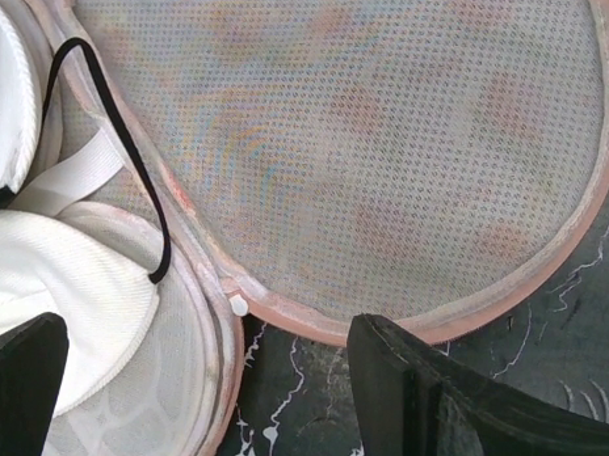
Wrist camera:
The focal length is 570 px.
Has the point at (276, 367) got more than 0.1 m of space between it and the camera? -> Yes.
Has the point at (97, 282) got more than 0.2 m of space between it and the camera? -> Yes.
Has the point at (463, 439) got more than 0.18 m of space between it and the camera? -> No.
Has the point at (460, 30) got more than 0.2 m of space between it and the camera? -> Yes.
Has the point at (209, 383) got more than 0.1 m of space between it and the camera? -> Yes.
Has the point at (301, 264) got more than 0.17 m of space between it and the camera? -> Yes.
